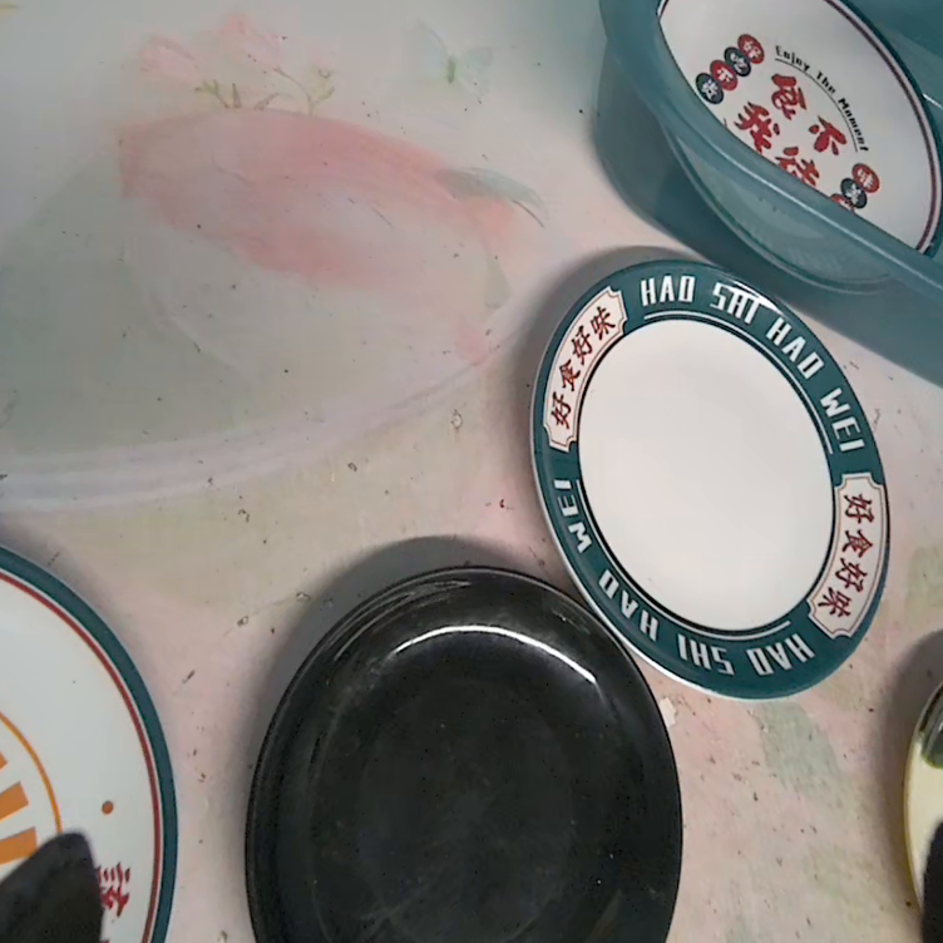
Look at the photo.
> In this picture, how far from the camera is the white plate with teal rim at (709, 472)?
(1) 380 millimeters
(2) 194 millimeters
(1) 380 millimeters
